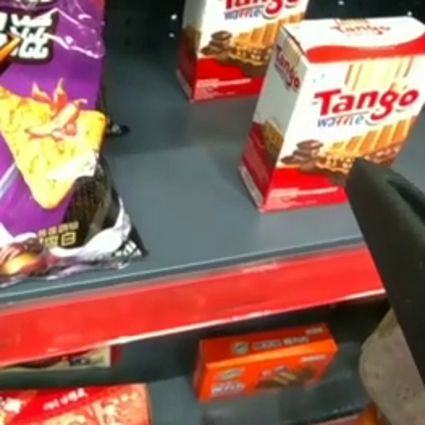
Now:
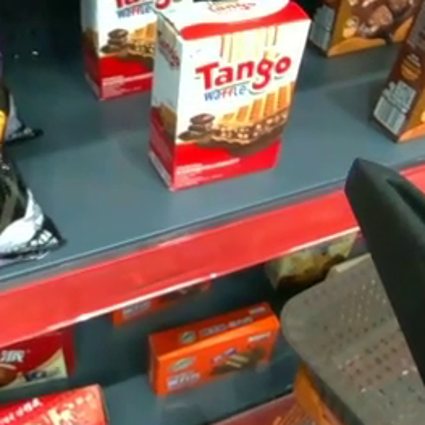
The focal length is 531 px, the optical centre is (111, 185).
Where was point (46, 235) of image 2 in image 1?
[131, 246]
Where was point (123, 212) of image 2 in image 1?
[208, 228]
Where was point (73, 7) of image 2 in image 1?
[176, 1]
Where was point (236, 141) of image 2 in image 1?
[340, 170]
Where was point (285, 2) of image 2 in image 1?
[422, 29]
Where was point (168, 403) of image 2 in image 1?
[209, 409]
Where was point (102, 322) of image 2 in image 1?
hidden
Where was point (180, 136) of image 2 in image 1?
[282, 159]
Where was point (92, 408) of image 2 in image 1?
[137, 406]
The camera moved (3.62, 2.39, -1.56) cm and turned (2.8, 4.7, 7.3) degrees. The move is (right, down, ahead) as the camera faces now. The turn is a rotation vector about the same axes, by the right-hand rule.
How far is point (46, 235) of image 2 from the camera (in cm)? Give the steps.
In image 1: (131, 246)
Lens distortion: small
Corrected for the turn = (131, 246) rotated by (-2.8, -4.7, -7.3) degrees = (97, 272)
Shift in x = 97 - 46 = 51 px
Pixels from centre = 97 - 111 = -14 px
Depth = (focal length × move right - pixels from centre × move ahead) / shift = (531 × 3.62 - (-14) × (-1.56)) / 51 = (1922.22 - 21.84) / 51 = 1900.38 / 51 = 37.3 cm
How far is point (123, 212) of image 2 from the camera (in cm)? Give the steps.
In image 1: (208, 228)
Lens distortion: small
Corrected for the turn = (208, 228) rotated by (-2.8, -4.7, -7.3) degrees = (170, 244)
Shift in x = 170 - 123 = 47 px
Pixels from centre = 170 - 111 = 59 px
Depth = (focal length × move right - pixels from centre × move ahead) / shift = (531 × 3.62 - 59 × (-1.56)) / 47 = (1922.22 - (-92.04)) / 47 = 2014.26 / 47 = 42.9 cm
